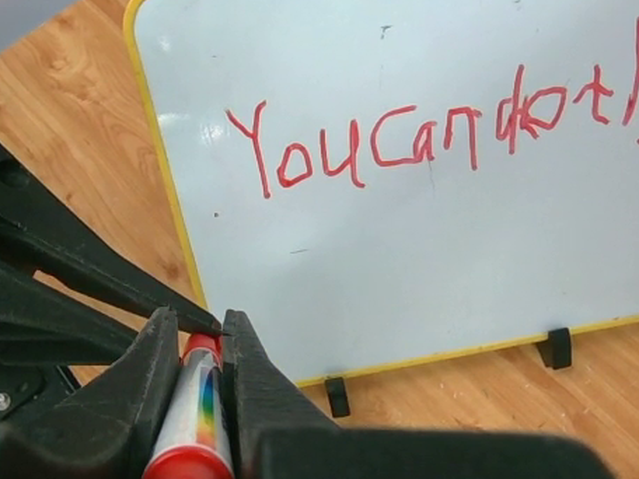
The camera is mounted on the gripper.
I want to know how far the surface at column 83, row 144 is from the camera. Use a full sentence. Relative to the camera, the surface at column 83, row 144 sits at a depth of 56 cm.
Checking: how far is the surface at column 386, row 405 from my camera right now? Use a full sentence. The distance from the camera to the surface at column 386, row 405 comes out to 45 cm.
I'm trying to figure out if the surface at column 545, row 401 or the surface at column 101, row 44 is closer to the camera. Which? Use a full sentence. The nearer to the camera, of the surface at column 545, row 401 and the surface at column 101, row 44, is the surface at column 545, row 401.
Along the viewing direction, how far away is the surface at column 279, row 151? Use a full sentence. Seen from the camera, the surface at column 279, row 151 lies at a depth of 35 cm.
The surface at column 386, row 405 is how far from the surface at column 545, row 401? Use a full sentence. Between the surface at column 545, row 401 and the surface at column 386, row 405, the distance is 11 cm.
